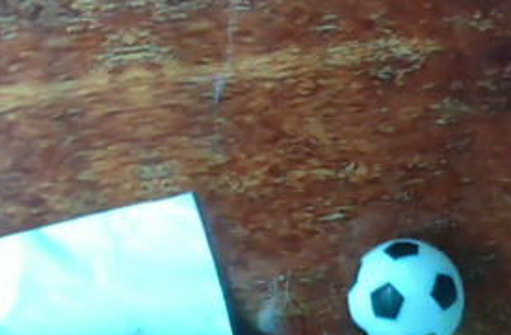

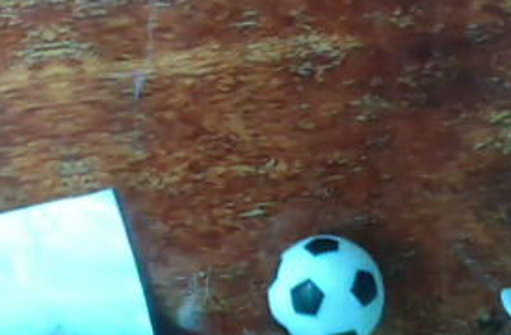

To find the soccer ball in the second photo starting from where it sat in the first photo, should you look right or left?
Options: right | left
left
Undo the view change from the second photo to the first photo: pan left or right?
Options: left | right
right
